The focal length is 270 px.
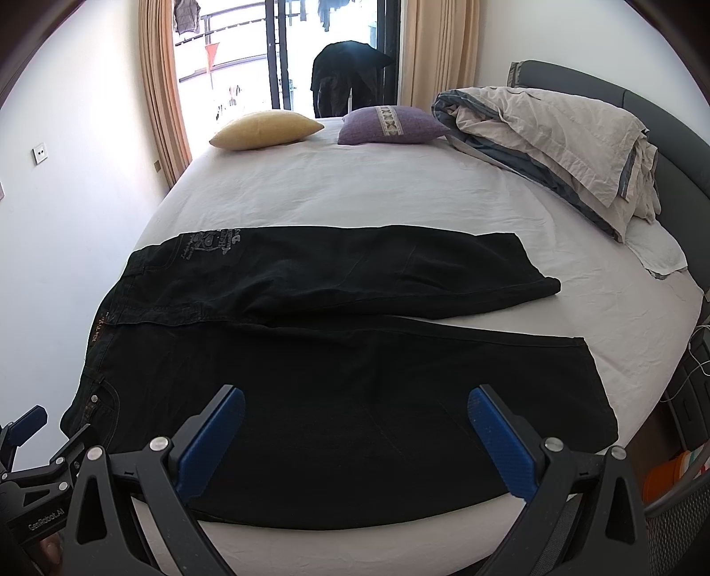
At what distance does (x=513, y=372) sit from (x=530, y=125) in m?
0.85

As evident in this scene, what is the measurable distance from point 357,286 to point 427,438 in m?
0.20

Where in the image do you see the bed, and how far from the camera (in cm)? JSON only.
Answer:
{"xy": [355, 195], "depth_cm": 53.7}

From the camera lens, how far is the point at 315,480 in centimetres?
20.4

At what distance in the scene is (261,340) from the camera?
0.28m

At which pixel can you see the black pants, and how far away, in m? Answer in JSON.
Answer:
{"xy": [337, 377], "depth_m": 0.265}

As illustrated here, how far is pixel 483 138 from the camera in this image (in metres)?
0.78

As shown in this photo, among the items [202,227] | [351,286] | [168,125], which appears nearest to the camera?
[351,286]

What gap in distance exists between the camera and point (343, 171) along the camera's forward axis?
0.63 m

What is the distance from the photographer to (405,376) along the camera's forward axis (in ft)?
0.88

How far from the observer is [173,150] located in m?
1.79

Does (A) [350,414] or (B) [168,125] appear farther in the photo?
(B) [168,125]

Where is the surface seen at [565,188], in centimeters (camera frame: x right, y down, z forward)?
(68.2, -39.0, 62.9)

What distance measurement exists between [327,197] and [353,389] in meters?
0.41

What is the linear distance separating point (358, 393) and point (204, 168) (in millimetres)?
829

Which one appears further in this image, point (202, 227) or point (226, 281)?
point (202, 227)

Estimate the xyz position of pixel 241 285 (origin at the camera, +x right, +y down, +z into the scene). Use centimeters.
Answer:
(-13.9, -2.9, 31.9)

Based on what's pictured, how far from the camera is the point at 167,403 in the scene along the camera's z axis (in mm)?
231

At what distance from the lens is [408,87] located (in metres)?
2.02
